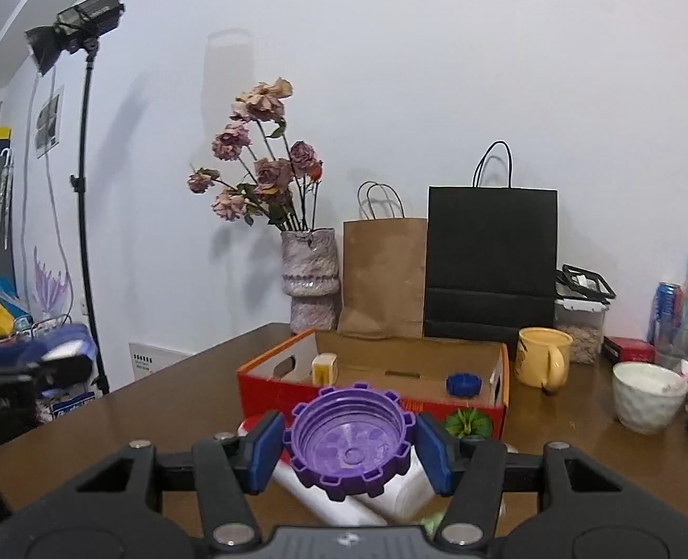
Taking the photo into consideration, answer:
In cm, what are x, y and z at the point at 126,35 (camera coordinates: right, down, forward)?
(-92.8, -109.0, 124.2)

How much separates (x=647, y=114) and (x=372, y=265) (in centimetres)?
72.9

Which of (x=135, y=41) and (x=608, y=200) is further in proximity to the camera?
(x=135, y=41)

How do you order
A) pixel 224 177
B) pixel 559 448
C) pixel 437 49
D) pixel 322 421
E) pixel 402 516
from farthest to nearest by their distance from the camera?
pixel 224 177 → pixel 437 49 → pixel 402 516 → pixel 322 421 → pixel 559 448

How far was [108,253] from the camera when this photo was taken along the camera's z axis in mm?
1409

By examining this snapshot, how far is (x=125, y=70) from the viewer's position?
49.51 inches

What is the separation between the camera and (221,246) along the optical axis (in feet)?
3.69

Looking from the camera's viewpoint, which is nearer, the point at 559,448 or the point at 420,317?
the point at 559,448

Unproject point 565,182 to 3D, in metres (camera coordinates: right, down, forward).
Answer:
(0.461, -0.217, 0.708)

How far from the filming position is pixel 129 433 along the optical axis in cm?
43.7

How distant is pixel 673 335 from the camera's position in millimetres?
551

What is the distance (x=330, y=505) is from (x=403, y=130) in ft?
2.58

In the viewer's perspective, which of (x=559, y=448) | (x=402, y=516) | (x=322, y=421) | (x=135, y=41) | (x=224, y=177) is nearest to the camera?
(x=559, y=448)

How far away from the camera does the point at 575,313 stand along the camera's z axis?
64.2 centimetres

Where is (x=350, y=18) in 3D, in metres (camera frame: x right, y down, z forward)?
(0.013, -0.692, 0.855)

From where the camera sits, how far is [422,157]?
83.7 centimetres

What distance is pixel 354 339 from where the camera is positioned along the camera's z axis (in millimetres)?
662

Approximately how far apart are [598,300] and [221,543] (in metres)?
0.75

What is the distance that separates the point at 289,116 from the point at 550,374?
86.1 cm

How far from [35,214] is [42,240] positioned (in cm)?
20.5

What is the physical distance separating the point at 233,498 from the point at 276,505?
30.8 cm

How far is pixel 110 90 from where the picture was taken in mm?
1310

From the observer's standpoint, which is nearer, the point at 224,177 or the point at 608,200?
the point at 608,200
